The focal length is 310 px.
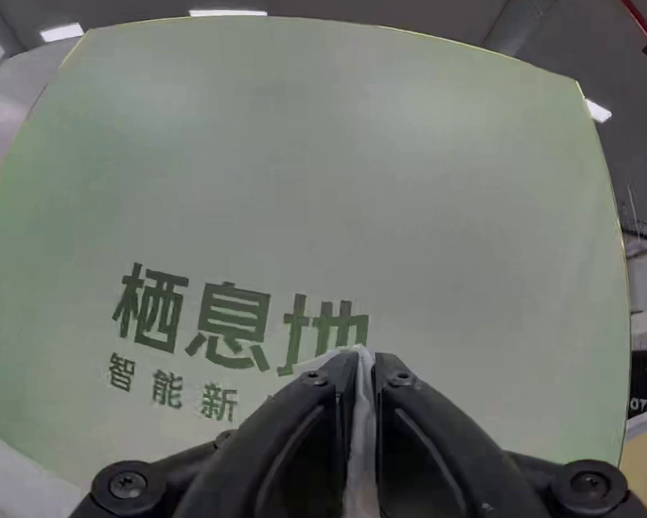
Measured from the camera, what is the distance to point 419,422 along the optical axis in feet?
0.234

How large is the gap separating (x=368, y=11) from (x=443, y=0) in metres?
0.980

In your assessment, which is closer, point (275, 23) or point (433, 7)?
point (275, 23)

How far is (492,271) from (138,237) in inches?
17.48

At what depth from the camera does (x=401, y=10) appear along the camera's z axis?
9.779 feet

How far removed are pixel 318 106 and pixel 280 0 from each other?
4.068 meters

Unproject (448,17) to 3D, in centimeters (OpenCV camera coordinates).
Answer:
(151.5, -304.4, 292.3)

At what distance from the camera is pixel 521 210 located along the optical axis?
367 millimetres

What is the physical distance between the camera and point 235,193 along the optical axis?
1.220 feet

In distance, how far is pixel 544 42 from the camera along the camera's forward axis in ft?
7.514

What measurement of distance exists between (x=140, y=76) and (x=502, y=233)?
2.060 feet

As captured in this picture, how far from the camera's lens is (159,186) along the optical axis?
374 millimetres

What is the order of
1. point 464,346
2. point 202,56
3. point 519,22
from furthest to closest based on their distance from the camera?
point 519,22, point 202,56, point 464,346

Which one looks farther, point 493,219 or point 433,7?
point 433,7

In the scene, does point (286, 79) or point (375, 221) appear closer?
point (375, 221)

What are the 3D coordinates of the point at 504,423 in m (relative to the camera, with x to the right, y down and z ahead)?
(0.207, 0.204, 0.300)

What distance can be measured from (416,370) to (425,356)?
0.018 meters

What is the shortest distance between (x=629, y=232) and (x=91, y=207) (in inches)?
303.42

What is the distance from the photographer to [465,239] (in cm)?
35.8

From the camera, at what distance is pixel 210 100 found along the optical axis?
409 mm

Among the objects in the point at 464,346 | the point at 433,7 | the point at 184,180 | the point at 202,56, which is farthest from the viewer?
the point at 433,7

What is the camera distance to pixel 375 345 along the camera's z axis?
12.93 inches

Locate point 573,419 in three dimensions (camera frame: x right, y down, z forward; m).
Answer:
(0.320, 0.228, 0.292)
